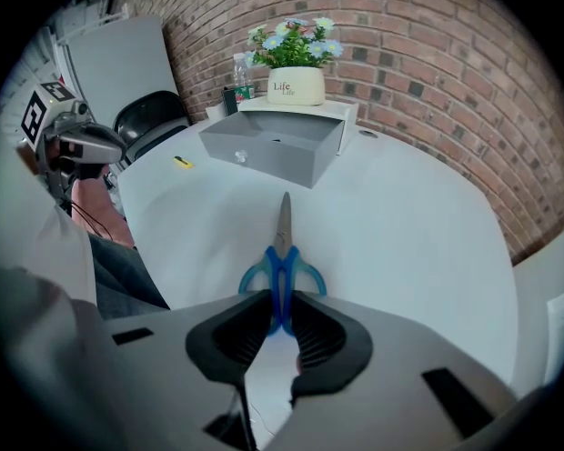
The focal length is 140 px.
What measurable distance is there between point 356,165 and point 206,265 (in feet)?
0.876

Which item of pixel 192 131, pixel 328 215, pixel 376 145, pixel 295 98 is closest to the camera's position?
pixel 328 215

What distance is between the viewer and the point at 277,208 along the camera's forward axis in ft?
0.528

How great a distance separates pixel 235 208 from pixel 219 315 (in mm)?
127

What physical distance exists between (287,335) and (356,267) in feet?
0.290

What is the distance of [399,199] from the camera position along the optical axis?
0.530ft

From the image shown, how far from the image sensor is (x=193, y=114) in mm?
685

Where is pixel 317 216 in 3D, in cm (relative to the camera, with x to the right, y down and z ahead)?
(4.1, -1.0, 15.1)

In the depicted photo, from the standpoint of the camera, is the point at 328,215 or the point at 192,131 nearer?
the point at 328,215

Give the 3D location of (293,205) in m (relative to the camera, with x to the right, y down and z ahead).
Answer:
(0.014, -0.025, 0.163)

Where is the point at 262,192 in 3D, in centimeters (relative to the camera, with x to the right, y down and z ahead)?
(-2.6, -4.5, 17.9)

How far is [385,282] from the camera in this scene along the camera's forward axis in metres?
0.104

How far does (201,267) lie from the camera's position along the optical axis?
0.125 m

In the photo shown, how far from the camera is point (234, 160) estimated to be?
221 mm

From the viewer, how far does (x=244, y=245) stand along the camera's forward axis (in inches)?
5.36

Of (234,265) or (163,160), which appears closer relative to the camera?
(234,265)

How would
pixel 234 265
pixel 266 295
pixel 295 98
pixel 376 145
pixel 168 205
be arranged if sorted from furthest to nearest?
pixel 376 145, pixel 295 98, pixel 168 205, pixel 234 265, pixel 266 295

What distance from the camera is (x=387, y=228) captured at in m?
0.136

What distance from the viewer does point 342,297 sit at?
102 mm

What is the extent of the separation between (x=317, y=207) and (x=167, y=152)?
48.8 centimetres

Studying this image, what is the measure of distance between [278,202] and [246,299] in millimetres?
115

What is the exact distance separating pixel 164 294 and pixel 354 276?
0.192m

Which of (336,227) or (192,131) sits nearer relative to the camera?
(336,227)
